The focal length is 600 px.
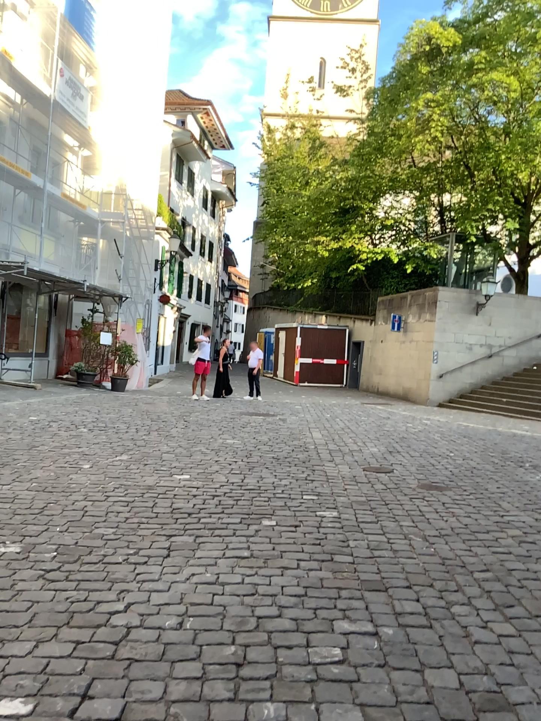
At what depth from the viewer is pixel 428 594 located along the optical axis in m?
3.20

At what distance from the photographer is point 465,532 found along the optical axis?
434 centimetres

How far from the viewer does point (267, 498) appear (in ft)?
16.3

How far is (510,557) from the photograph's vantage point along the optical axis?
3.85 metres

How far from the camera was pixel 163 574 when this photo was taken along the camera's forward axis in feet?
10.8

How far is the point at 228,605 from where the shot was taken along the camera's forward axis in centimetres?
292

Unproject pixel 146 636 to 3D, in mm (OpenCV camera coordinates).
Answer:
(-529, 1222, 2580)

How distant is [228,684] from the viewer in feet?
7.38

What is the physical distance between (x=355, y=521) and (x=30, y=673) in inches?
106

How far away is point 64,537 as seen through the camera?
12.5 ft

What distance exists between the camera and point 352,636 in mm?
2670

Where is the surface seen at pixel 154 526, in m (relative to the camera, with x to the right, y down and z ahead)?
(-0.79, 1.20, 4.14)

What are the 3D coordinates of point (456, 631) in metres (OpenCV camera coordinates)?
(0.87, 1.29, 2.79)

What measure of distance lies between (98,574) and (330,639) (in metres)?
1.34
